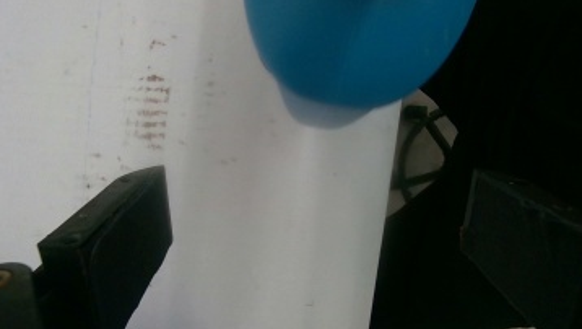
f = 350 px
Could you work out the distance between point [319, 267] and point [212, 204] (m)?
0.123 metres
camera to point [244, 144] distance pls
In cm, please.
34.3 centimetres
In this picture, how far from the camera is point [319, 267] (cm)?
35.2 centimetres
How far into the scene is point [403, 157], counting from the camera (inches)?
35.4 inches
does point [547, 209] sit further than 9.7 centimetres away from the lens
No
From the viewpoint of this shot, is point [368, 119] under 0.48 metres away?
Yes
